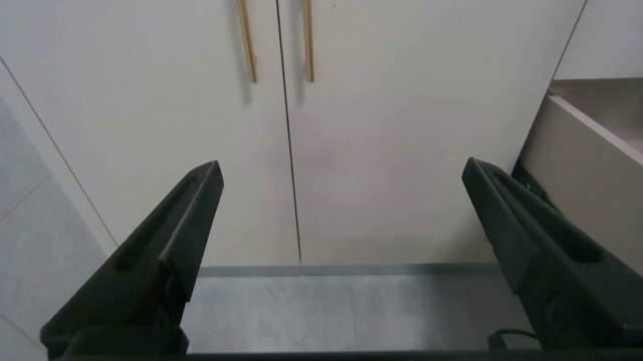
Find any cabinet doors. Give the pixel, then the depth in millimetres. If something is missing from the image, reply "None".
x=402, y=130, 528 millimetres
